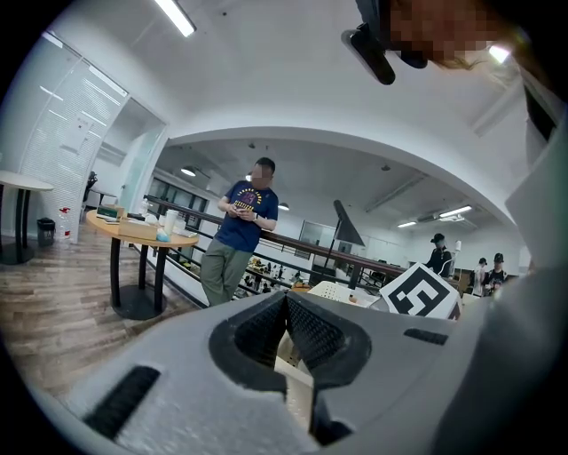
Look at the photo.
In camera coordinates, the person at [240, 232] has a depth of 39.5in.
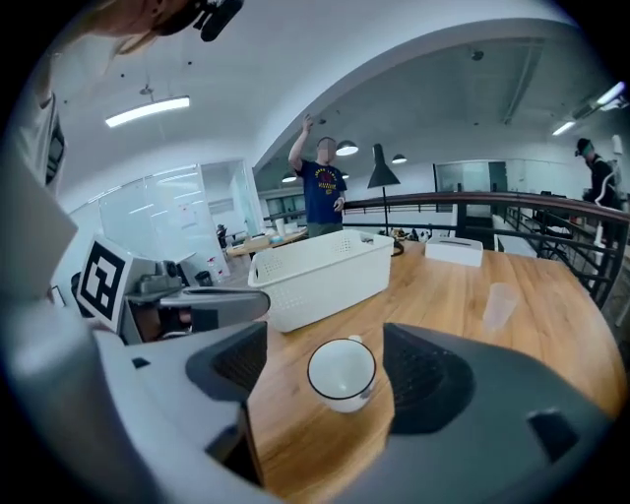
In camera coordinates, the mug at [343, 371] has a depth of 5.2in.
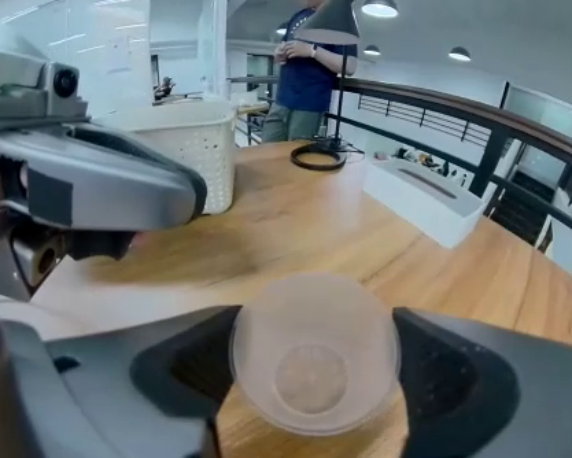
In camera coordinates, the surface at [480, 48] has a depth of 87.1in.
